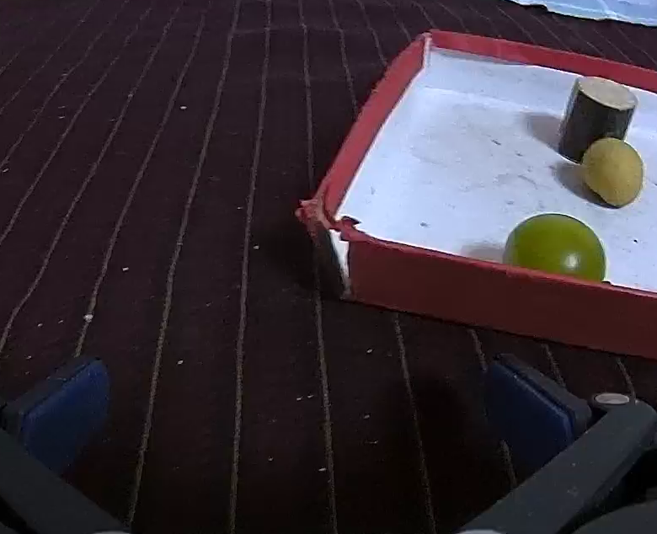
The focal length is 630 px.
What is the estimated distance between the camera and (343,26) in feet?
1.395

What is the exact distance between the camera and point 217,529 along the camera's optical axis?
141mm

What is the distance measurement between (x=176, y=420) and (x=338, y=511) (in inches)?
2.00

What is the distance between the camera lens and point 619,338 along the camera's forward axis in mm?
182

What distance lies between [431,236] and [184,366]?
0.105 meters

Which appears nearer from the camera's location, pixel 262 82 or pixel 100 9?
pixel 262 82

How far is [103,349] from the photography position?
18.3 cm

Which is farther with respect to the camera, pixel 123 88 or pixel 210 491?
pixel 123 88

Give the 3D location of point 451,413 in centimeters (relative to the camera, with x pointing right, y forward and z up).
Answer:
(3.5, 17.2, -4.2)

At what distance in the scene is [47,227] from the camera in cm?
22.9

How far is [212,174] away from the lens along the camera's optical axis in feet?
0.867

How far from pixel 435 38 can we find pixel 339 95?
0.061 metres

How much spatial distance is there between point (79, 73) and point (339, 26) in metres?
0.185

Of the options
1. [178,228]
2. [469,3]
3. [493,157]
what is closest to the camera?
[178,228]

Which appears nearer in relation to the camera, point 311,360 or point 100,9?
point 311,360

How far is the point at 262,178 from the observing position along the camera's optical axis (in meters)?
0.263

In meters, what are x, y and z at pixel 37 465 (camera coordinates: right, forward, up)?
(-0.040, 0.079, -0.029)

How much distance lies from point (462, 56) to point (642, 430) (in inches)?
10.66

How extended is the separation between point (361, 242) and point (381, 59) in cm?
23.4

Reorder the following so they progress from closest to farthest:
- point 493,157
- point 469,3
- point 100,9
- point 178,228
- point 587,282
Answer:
point 587,282
point 178,228
point 493,157
point 100,9
point 469,3

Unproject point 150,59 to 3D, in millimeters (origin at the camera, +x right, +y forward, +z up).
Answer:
(-111, 368, 129)

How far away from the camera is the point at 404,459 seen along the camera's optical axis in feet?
0.528

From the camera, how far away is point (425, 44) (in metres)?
0.314
